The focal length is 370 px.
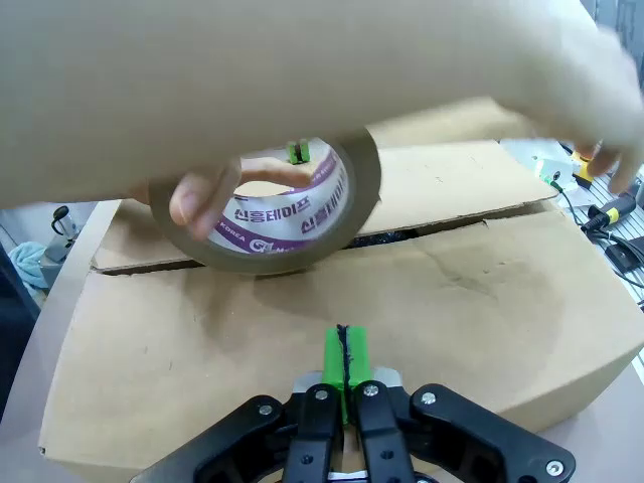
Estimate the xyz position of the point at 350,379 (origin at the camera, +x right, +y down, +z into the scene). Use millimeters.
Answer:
(11, 47, 121)

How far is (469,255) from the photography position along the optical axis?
0.688 feet

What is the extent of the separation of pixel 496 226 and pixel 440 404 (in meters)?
0.169

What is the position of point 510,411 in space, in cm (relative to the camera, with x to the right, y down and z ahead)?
(8.9, 7.7, 14.0)

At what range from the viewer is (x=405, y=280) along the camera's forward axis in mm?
199

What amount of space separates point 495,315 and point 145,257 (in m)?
0.214

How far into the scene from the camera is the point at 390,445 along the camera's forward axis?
82 mm

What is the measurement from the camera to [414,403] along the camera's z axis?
9.8 centimetres

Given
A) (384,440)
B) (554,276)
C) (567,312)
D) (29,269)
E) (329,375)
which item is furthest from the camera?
(29,269)

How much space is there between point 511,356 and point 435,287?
0.190 feet

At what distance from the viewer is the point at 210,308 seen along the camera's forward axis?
0.191m

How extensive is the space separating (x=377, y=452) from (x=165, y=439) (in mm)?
105

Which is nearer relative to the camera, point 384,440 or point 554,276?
point 384,440

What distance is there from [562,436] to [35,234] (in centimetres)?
221.5

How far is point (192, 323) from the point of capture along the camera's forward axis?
18.4 centimetres

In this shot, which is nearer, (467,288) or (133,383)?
(133,383)

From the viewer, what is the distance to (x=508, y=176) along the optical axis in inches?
10.69

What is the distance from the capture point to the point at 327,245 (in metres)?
0.182

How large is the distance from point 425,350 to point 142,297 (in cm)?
16.2

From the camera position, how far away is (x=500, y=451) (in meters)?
0.073

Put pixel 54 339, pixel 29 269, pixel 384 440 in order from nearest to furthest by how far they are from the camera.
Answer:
1. pixel 384 440
2. pixel 54 339
3. pixel 29 269

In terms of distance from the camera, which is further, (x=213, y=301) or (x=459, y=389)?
(x=213, y=301)

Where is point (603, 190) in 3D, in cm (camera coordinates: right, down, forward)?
(68.7, -13.3, 68.3)
